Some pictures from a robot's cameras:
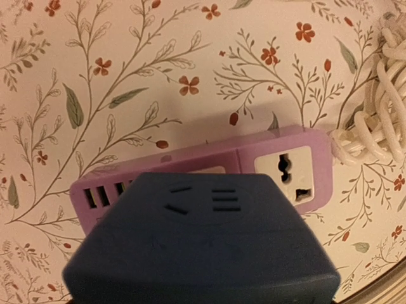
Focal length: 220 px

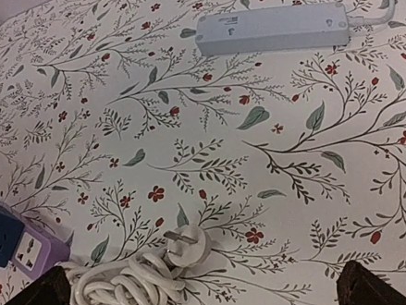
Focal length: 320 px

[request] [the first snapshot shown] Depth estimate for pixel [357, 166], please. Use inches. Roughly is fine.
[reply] 6
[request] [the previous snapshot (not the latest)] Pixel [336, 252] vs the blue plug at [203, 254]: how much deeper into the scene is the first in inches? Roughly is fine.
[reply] 5
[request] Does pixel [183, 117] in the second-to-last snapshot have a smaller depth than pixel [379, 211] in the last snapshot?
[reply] Yes.
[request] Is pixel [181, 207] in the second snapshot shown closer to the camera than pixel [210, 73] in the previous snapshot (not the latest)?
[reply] No.
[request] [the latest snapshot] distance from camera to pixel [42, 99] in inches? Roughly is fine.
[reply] 17
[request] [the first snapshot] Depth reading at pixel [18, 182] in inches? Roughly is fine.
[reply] 6
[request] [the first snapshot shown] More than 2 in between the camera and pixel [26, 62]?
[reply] Yes.
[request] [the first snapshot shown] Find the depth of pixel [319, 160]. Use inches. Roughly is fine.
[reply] 4
